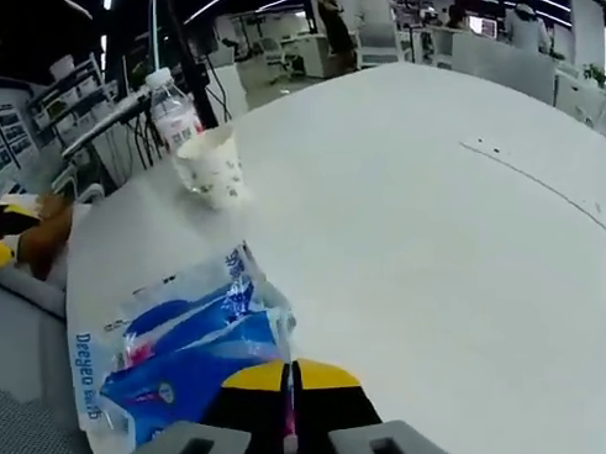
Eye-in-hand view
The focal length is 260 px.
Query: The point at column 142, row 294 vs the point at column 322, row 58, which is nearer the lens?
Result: The point at column 142, row 294.
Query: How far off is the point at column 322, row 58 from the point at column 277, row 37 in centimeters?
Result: 114.2 cm.
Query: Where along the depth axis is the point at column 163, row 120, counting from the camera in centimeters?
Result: 26.4 cm.
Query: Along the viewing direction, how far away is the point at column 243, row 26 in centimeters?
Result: 377.6 cm.
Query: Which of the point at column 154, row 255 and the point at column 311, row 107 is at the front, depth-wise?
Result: The point at column 154, row 255.
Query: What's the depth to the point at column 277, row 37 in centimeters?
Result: 375.9 cm.
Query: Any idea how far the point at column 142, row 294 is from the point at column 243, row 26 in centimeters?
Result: 535.6 cm.
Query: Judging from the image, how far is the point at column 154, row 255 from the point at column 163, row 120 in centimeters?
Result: 16.4 cm.
